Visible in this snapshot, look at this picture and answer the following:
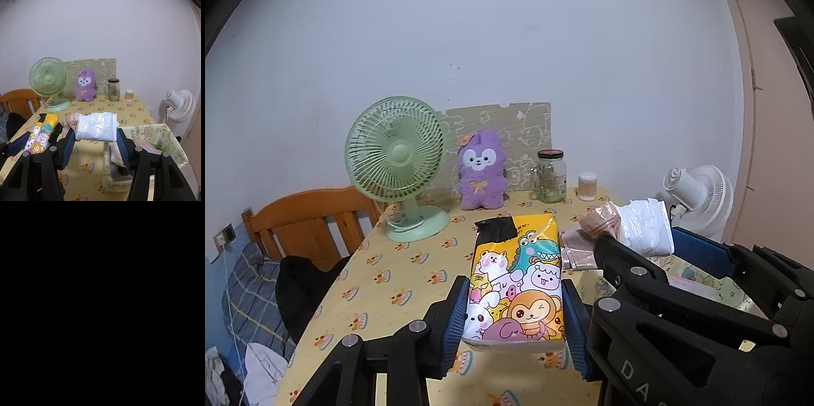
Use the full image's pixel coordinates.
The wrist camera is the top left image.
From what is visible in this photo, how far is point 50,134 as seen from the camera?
0.108 metres

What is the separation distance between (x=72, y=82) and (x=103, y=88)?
0.808ft

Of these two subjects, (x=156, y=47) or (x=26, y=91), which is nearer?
(x=156, y=47)

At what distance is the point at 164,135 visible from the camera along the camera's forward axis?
0.230m

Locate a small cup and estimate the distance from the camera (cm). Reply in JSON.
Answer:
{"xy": [129, 95], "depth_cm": 61.7}

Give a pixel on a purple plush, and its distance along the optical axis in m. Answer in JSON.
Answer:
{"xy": [85, 86], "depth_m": 0.621}

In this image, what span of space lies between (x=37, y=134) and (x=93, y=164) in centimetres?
20.4

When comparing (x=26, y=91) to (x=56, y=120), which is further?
(x=26, y=91)

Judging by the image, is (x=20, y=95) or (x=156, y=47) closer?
(x=156, y=47)

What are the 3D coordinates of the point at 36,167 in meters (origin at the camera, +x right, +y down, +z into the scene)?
(-0.057, 0.060, 0.055)

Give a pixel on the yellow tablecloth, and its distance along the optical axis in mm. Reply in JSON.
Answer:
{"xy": [96, 106], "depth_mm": 578}

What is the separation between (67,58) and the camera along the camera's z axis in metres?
0.637

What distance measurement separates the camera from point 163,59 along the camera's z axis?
606 millimetres

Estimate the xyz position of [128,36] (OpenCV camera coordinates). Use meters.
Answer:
(0.212, -0.469, 0.563)

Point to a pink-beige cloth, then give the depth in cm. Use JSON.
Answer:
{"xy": [72, 120], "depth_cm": 11.3}

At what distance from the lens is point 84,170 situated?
21.7 cm

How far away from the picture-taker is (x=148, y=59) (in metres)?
0.622

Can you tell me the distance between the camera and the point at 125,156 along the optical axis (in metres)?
0.073

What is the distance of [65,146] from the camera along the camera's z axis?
0.076m

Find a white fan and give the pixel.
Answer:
(178, 105)

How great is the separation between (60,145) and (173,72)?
93.7 centimetres

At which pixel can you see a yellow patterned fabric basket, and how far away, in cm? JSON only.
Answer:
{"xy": [164, 136], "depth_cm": 22.9}

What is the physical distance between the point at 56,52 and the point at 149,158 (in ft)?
2.593
